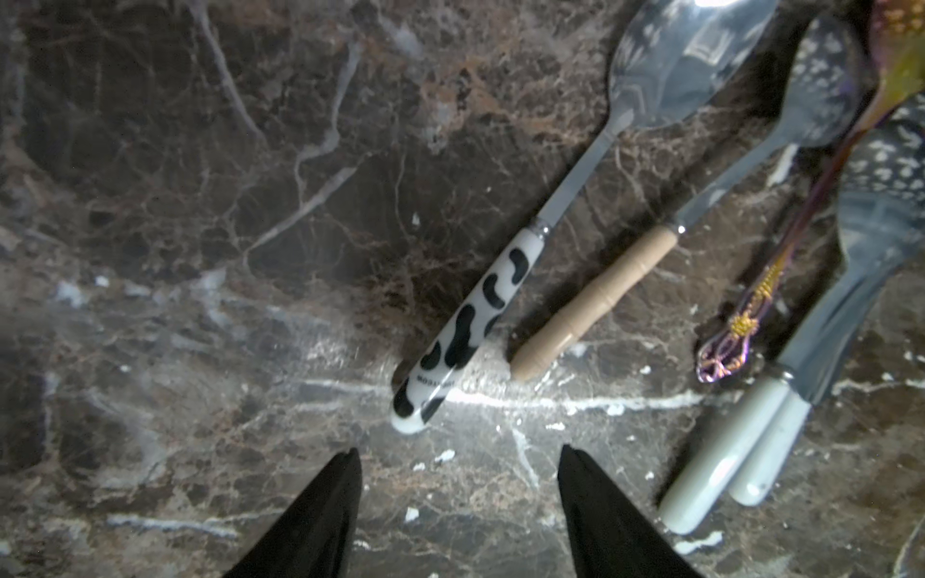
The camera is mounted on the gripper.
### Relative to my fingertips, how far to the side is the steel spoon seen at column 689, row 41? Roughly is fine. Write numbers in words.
right eight centimetres

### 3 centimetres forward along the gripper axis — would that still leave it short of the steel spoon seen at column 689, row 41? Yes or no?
yes

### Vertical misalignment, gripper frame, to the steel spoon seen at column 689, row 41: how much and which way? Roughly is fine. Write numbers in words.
up eleven centimetres

